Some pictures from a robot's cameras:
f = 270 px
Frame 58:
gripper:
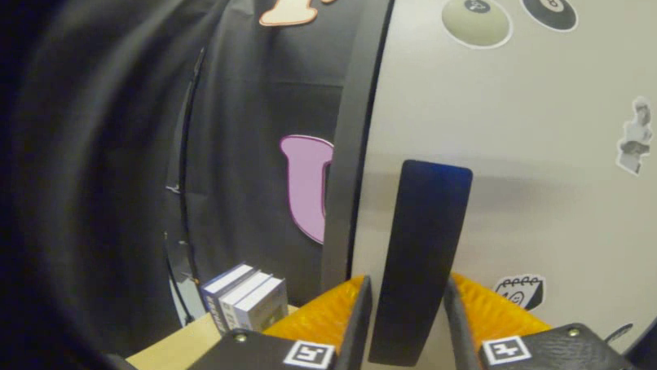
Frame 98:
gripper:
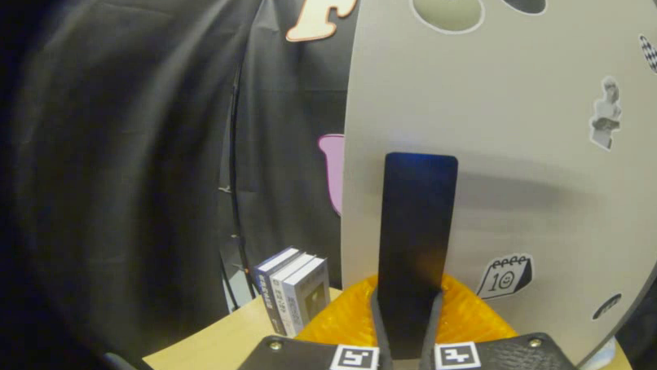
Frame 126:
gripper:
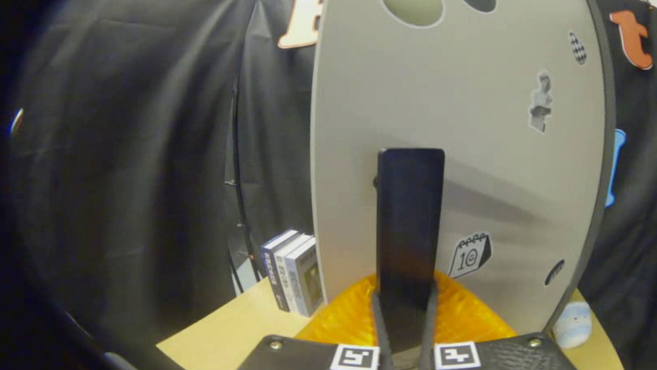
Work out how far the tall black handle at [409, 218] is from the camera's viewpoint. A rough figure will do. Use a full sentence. Looking through the camera, the tall black handle at [409, 218] is about 111 mm away.
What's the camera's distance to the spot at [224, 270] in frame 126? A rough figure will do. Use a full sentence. The spot at [224, 270] in frame 126 has a depth from the camera of 906 mm.
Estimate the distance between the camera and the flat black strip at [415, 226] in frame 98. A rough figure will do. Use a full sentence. The estimated depth of the flat black strip at [415, 226] in frame 98 from the camera is 113 mm.
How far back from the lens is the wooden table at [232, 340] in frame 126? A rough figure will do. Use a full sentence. The wooden table at [232, 340] in frame 126 has a depth from the camera of 567 mm.
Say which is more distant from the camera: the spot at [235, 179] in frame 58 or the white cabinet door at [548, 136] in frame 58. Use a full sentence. Between the spot at [235, 179] in frame 58 and the white cabinet door at [548, 136] in frame 58, the greater distance from the camera belongs to the spot at [235, 179] in frame 58.
